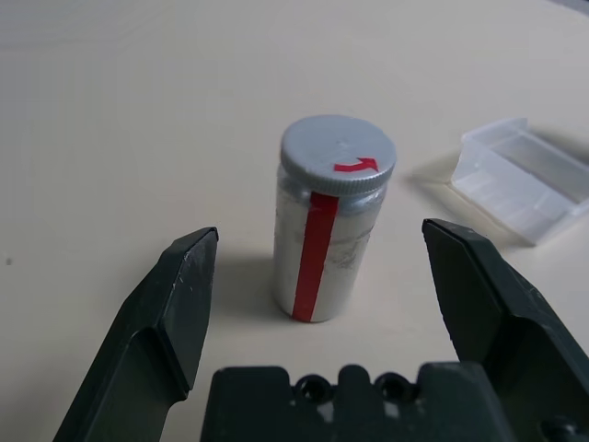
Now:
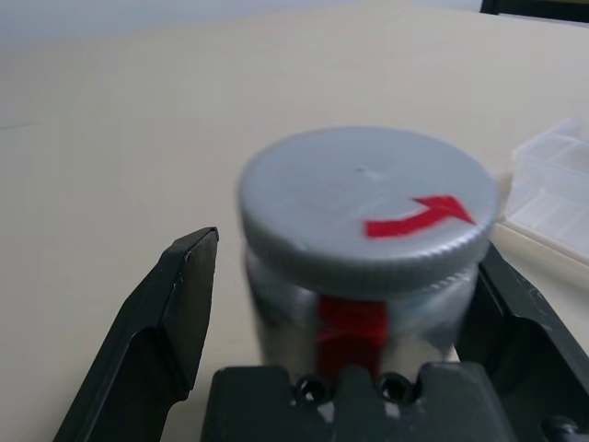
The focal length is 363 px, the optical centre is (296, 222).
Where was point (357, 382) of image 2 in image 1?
on the gripper
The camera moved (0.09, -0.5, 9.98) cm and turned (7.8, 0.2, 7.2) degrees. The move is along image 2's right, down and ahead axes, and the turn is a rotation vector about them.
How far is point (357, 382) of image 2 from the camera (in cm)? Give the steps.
In image 1: it moves with the camera, so can't triangulate
Estimated depth ~ 6.2 cm
